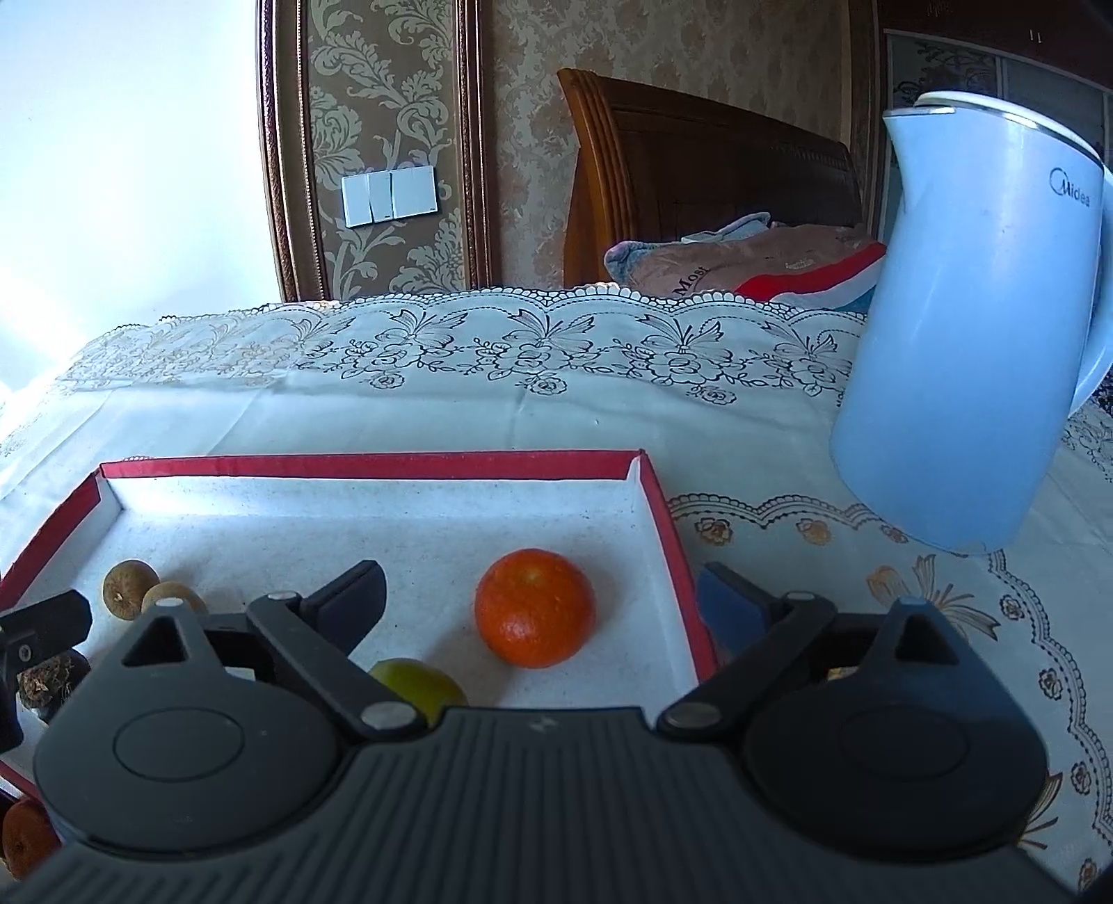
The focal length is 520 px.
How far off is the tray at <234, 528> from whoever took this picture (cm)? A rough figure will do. 23 cm.
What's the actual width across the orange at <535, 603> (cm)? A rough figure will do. Just about 4 cm.
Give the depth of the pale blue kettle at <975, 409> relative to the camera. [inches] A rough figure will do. Roughly 7 in from the viewpoint.
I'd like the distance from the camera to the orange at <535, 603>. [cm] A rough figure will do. I'd say 16 cm.
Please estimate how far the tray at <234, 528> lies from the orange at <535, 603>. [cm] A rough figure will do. Around 17 cm.
